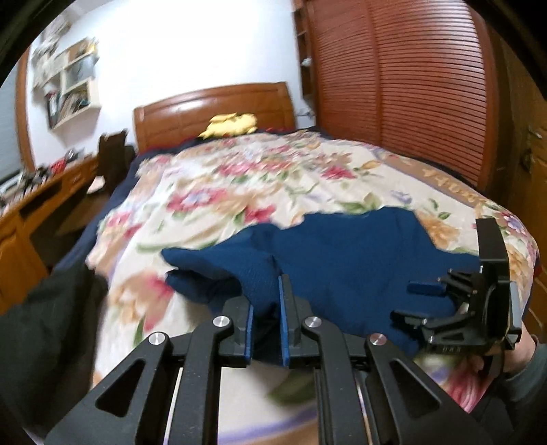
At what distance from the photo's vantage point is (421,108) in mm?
644

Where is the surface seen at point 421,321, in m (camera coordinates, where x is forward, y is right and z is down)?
(0.182, 0.181, 0.108)

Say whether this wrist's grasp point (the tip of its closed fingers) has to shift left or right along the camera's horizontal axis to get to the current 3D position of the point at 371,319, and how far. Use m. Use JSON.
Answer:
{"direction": "right", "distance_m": 0.133}

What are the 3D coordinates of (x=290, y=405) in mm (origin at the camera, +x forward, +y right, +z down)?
(163, 24, 184)

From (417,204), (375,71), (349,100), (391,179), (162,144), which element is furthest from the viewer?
(162,144)

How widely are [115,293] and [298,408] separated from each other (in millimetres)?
357

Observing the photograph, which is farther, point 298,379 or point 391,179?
point 391,179

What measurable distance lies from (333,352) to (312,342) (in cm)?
1.2

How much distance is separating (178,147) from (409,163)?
4.675ft

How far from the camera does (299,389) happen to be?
0.589 ft

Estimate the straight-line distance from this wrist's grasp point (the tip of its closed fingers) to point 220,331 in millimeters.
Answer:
60

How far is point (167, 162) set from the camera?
3.920ft

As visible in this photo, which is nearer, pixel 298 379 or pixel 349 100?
pixel 298 379

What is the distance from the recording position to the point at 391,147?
91.9cm

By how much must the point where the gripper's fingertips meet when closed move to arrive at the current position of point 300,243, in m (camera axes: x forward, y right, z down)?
(0.215, 0.054, -0.012)

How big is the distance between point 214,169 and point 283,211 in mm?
547

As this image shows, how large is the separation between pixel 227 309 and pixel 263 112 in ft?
6.004

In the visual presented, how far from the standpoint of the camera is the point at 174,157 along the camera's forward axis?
49.65 inches

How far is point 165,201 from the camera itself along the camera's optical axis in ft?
2.091

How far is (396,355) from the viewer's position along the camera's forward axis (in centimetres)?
5.8

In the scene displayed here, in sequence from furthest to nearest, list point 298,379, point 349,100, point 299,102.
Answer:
1. point 299,102
2. point 349,100
3. point 298,379

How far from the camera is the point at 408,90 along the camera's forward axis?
661 millimetres

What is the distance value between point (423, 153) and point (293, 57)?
5.101ft

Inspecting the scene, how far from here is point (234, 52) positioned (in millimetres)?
1336

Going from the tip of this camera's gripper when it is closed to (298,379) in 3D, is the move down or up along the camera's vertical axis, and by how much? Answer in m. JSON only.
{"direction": "down", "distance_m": 0.132}

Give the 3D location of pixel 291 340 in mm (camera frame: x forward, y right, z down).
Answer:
(74, 9, 43)

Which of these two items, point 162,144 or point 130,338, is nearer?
point 130,338
